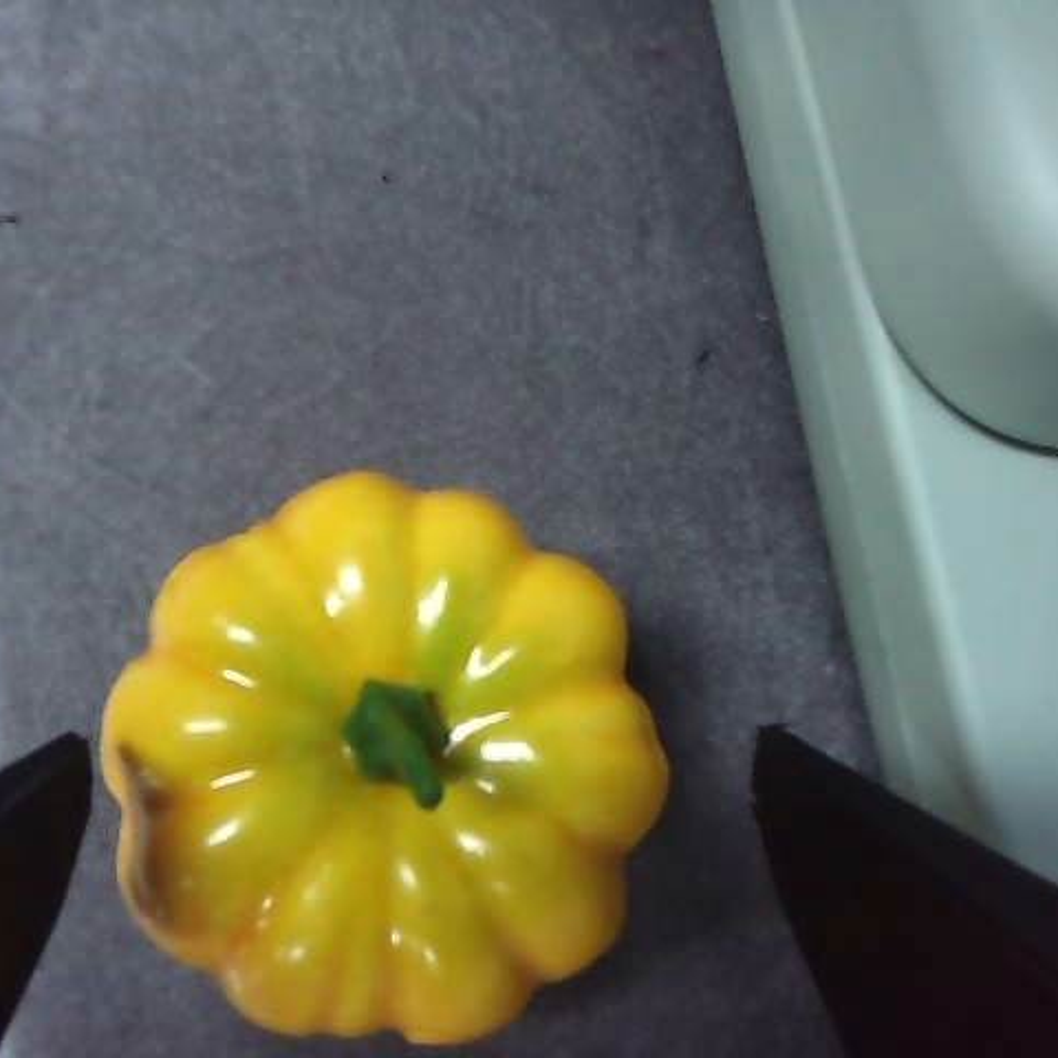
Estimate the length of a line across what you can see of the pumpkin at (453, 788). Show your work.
Real span ≈ 6.6 cm
Endpoints: (122, 676), (633, 850)
Span in pixels = √((633 − 122)² + (850 − 676)²) = 540 px
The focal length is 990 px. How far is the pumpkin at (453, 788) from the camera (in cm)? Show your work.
Depth = focal length × real span / span in pixels = 990 × 6.6 / 540 = 12.1 cm
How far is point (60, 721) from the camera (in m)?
0.180
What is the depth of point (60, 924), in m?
0.172
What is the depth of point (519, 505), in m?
0.190
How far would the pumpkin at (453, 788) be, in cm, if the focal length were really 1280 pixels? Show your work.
Depth = focal length × real span / span in pixels = 1280 × 6.6 / 540 = 15.6 cm
